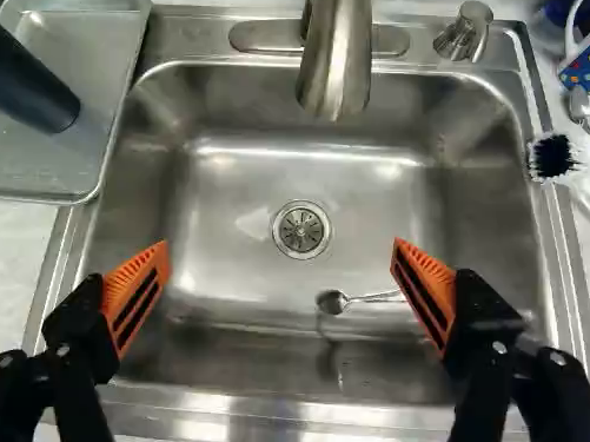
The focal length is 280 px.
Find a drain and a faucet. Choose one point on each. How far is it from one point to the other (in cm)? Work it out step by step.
Drain: at (299, 224), depth ≈ 55.0 cm
Faucet: at (333, 83), depth ≈ 17.9 cm
Offset in the image plane ≈ 14.5 cm
Depth offset = 55.0 − 17.9 = 37.1 cm
Total distance = √(offset in the image plane² + depth offset²) = √(14.5² + 37.1²) = 39.8 cm
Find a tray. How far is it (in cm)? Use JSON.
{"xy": [85, 34], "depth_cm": 42.0}
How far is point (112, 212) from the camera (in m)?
0.370
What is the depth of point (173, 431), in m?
0.278
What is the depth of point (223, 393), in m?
0.286
